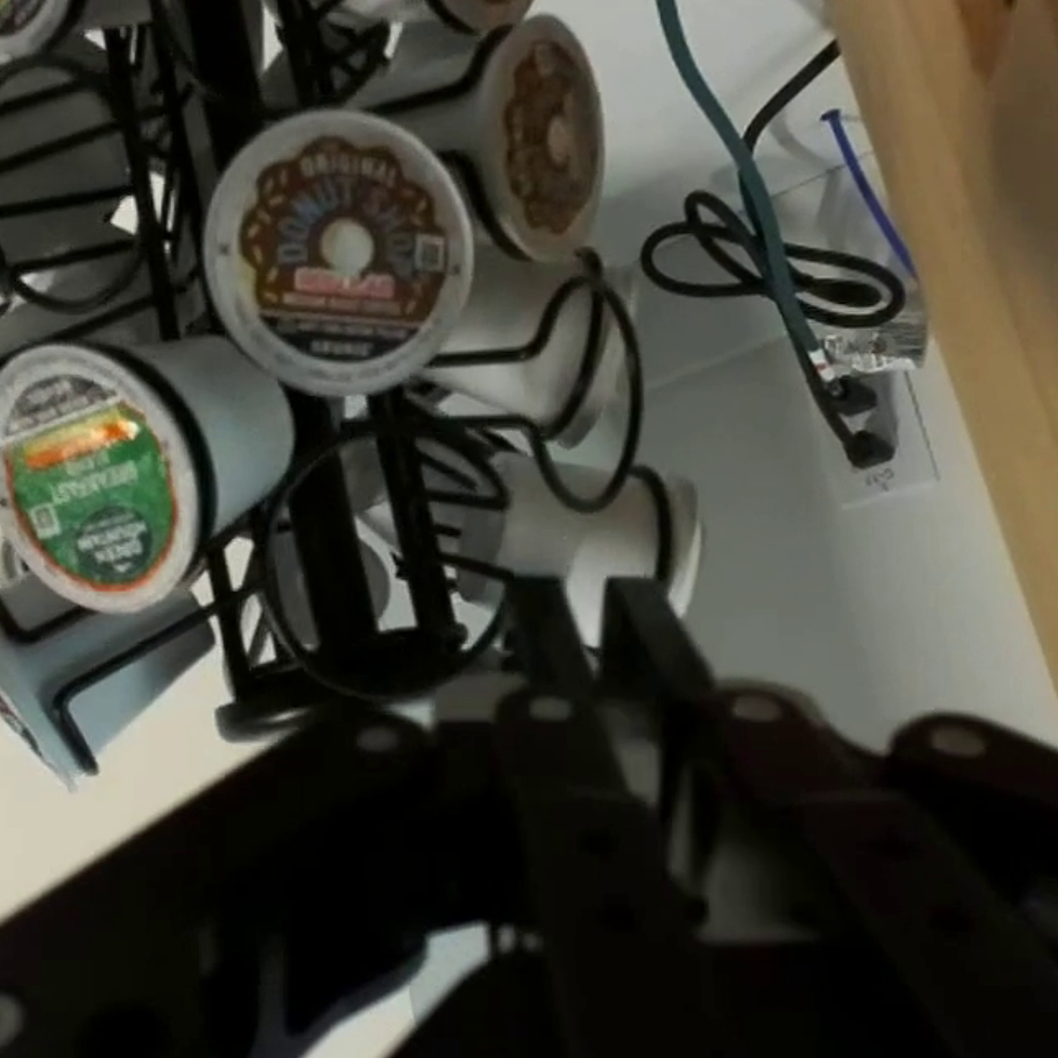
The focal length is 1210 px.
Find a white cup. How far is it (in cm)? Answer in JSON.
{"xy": [38, 654], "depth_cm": 22.9}
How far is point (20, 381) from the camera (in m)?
0.188
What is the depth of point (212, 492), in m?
0.183
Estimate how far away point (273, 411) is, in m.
0.199
